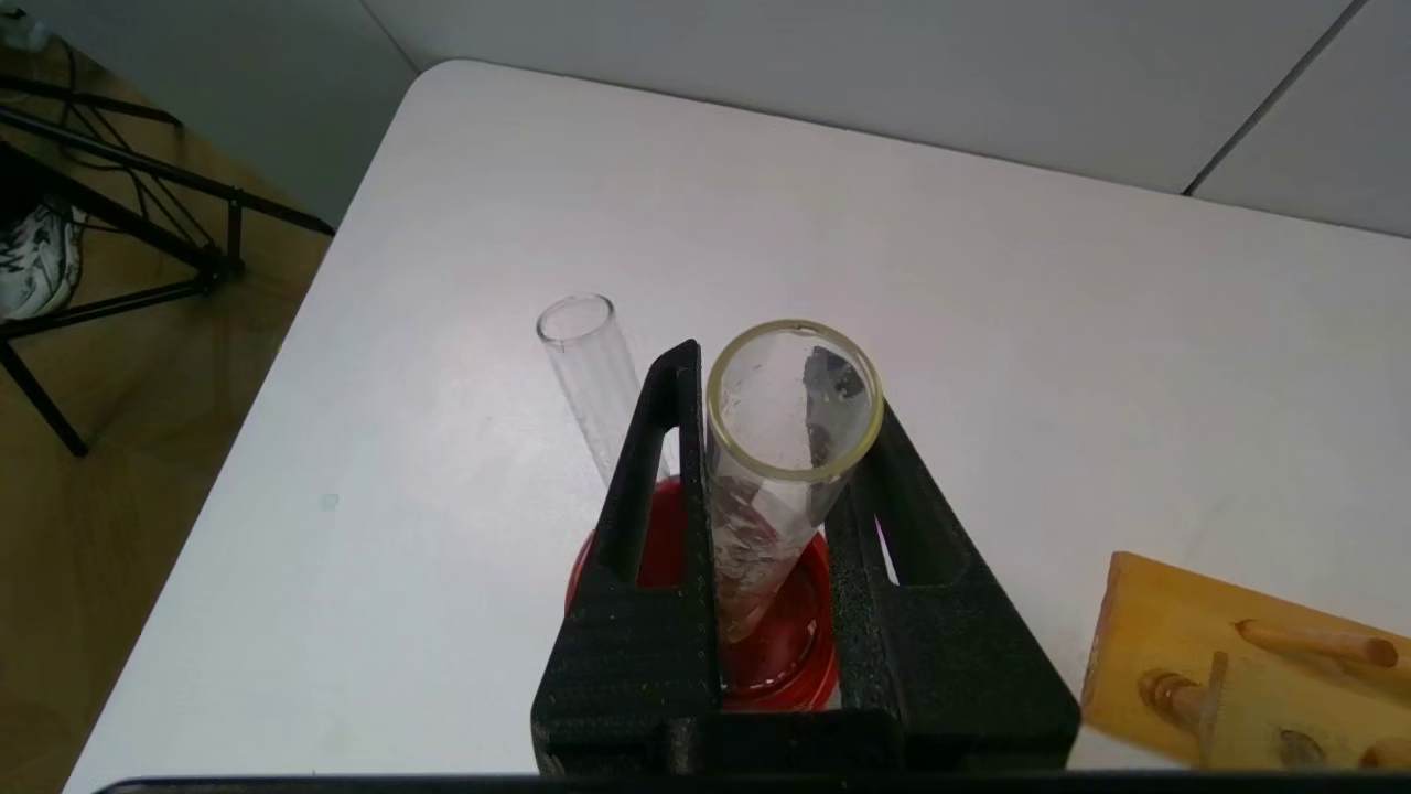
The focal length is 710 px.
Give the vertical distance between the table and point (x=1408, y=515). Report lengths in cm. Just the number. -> 0
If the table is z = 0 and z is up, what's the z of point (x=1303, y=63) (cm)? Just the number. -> 8
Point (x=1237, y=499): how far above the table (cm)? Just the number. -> 0
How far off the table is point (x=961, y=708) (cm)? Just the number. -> 23
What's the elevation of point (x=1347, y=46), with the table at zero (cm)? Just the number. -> 9
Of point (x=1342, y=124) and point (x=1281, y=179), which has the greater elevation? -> point (x=1342, y=124)
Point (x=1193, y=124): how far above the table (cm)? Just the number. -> 5
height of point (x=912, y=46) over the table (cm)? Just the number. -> 6
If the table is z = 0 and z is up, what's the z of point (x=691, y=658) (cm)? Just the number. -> 23
